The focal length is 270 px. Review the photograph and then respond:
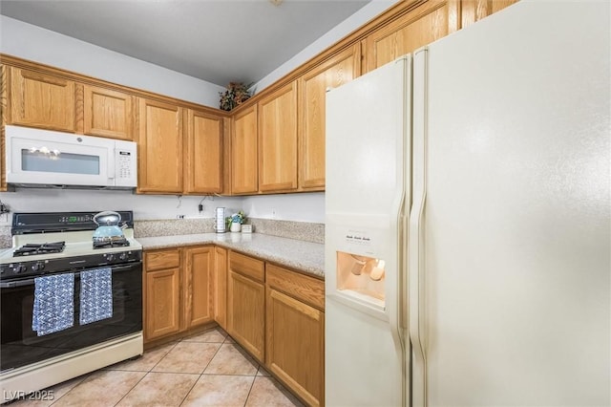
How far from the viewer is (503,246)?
73 centimetres

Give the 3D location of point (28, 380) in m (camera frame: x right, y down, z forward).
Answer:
(-1.73, 1.11, 1.67)

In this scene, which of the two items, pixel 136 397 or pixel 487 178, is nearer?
pixel 487 178

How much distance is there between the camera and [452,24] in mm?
1240

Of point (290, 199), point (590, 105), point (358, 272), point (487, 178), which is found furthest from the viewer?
point (290, 199)

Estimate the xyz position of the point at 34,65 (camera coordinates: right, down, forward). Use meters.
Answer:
(-2.02, -1.03, 1.99)

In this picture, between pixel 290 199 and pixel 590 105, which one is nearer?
pixel 590 105

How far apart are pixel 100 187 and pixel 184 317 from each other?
1376 millimetres

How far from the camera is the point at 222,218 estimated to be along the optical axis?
119 inches

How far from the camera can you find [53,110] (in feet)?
6.78

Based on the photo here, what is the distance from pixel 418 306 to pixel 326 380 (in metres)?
0.72

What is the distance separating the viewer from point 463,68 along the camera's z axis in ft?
2.63

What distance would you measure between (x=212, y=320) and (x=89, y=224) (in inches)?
54.4

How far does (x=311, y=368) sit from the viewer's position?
146cm

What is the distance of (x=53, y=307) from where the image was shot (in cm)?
173

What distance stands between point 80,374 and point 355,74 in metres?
2.74

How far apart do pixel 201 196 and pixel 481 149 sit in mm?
2877

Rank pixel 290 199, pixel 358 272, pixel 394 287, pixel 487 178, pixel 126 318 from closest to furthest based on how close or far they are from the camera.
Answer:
pixel 487 178
pixel 394 287
pixel 358 272
pixel 126 318
pixel 290 199

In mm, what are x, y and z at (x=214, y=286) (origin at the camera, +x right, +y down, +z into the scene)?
(-853, 772, 2494)

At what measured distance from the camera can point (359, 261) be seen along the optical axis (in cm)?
121

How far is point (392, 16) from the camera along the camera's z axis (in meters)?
1.46

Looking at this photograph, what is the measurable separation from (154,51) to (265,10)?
125 centimetres
